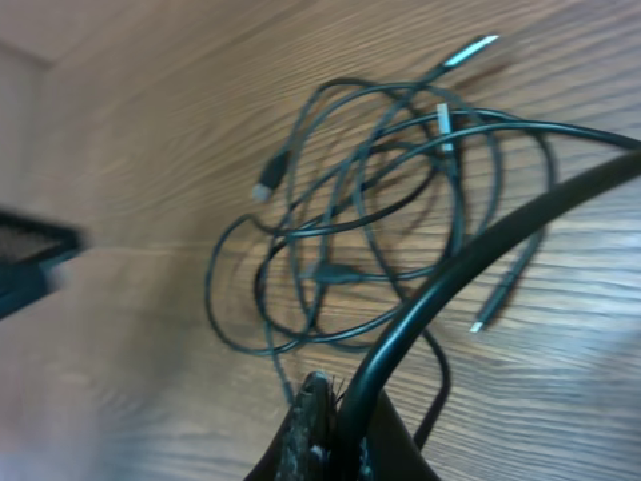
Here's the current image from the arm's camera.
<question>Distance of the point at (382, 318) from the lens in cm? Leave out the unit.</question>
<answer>27</answer>
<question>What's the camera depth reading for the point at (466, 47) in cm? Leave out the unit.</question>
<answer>26</answer>
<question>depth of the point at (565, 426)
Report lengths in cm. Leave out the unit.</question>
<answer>20</answer>
